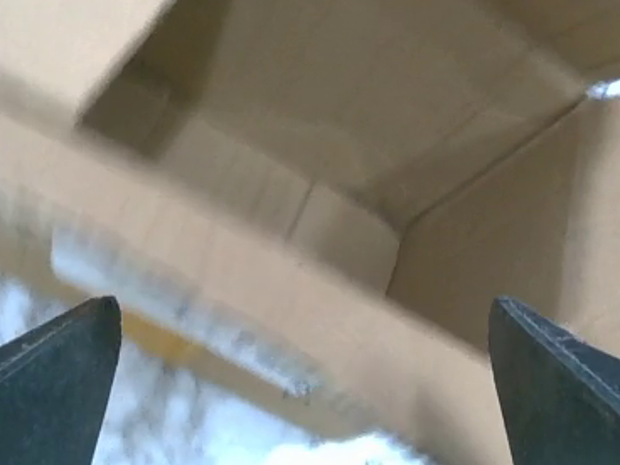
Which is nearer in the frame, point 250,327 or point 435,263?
point 250,327

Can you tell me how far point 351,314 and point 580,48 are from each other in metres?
0.158

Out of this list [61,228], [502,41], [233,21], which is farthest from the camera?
[233,21]

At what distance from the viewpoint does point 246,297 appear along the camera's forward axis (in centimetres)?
18.1

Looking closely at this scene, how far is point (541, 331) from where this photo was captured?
11.7cm

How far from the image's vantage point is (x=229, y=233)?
0.191m

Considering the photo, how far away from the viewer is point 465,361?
0.668 ft

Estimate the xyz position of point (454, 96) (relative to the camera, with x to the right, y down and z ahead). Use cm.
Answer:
(7.2, -6.7, 32.5)

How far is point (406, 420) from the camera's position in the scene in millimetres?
180

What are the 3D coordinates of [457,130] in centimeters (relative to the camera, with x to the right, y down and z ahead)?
(7.8, -5.4, 34.4)

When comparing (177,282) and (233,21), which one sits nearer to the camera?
(177,282)

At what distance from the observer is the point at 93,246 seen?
174 mm

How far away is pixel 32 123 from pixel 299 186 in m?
0.250

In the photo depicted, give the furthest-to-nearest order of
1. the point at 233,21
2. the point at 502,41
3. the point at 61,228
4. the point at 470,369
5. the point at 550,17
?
the point at 233,21, the point at 502,41, the point at 550,17, the point at 470,369, the point at 61,228

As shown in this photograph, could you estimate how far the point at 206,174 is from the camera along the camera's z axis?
0.401 meters

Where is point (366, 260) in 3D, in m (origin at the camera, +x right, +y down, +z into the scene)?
(0.036, 0.018, 0.424)

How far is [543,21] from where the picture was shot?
0.869ft

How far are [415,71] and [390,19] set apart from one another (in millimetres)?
32

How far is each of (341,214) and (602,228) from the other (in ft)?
0.646

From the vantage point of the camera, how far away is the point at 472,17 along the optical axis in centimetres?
28.4

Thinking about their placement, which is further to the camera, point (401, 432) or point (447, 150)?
point (447, 150)

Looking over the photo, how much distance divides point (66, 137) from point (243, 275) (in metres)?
0.063

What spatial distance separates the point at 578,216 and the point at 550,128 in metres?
0.066
